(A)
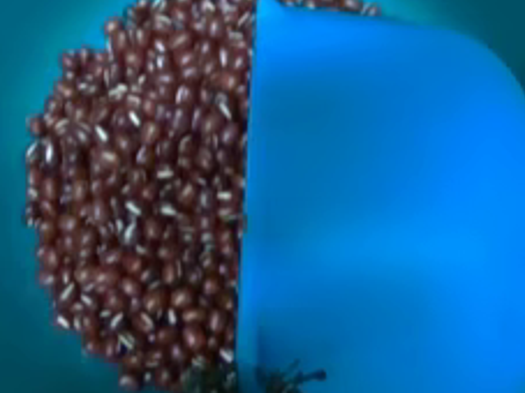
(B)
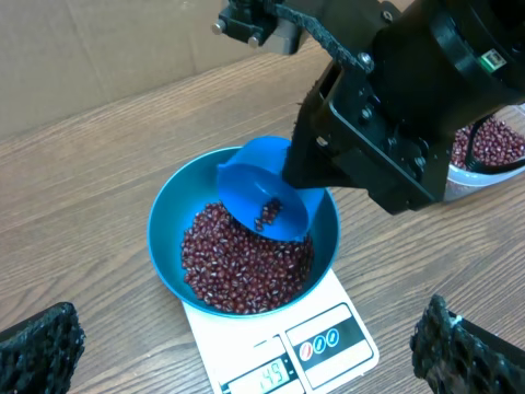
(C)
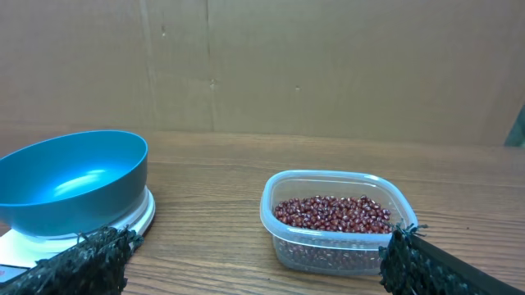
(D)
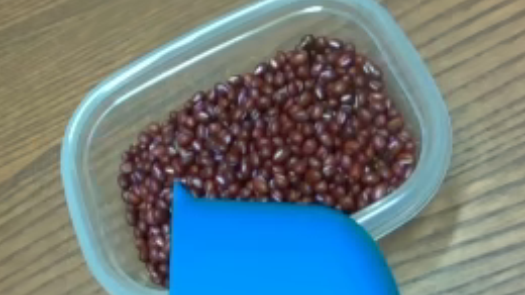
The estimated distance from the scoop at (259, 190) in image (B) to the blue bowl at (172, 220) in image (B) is 10 cm.
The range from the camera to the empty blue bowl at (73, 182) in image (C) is 37 cm.
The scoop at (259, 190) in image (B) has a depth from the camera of 30 cm.
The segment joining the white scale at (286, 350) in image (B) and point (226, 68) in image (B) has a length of 45 cm.
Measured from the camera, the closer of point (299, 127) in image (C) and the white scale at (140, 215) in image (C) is the white scale at (140, 215) in image (C).
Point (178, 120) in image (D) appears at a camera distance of 32 cm.
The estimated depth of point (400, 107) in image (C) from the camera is 58 cm.
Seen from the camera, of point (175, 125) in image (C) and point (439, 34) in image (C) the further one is point (175, 125) in image (C).
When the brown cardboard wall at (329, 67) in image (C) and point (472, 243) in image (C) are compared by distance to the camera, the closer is point (472, 243) in image (C).
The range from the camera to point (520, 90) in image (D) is 33 cm.
